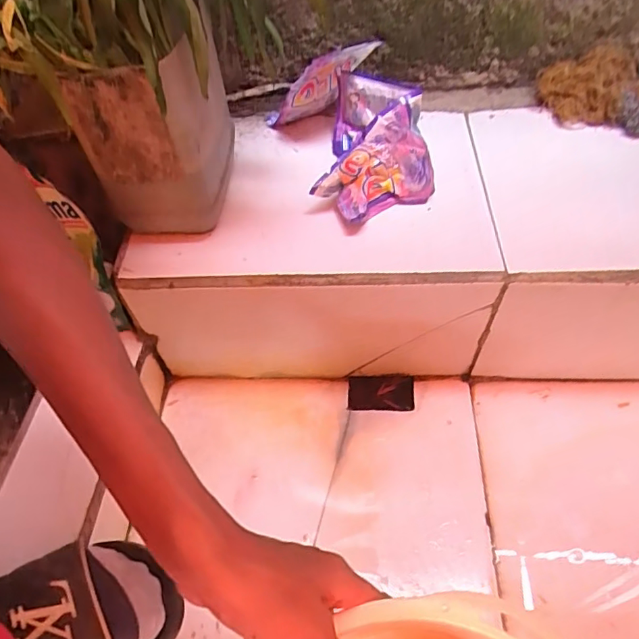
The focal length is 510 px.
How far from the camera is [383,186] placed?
556 mm

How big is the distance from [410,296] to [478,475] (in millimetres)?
235

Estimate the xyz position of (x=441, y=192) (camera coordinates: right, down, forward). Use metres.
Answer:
(0.140, -0.147, 0.583)

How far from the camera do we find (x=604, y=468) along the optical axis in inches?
23.46

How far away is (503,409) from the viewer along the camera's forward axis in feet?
2.122

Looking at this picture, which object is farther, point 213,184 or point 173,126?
point 213,184

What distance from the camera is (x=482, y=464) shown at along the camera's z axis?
0.602 meters

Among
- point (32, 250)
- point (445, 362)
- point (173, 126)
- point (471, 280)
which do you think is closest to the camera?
point (32, 250)

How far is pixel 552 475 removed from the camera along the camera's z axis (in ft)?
1.945

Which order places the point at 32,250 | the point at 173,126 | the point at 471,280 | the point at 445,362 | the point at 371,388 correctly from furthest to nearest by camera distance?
the point at 371,388 → the point at 445,362 → the point at 471,280 → the point at 173,126 → the point at 32,250

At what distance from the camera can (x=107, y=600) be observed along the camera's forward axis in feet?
1.376

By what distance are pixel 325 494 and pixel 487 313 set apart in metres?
0.279

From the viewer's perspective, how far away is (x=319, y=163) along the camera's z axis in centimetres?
62.3

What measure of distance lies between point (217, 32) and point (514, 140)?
414mm

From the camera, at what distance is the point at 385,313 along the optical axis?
56.3 centimetres

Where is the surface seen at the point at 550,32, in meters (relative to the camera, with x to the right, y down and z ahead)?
(0.301, -0.373, 0.657)

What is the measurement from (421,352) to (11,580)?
465mm

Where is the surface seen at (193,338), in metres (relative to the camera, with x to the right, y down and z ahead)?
(-0.154, 0.023, 0.618)

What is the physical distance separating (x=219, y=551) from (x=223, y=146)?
42.2 centimetres

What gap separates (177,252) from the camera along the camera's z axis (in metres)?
0.548

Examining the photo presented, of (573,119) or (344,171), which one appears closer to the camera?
(344,171)

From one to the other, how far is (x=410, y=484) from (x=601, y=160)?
0.481 meters
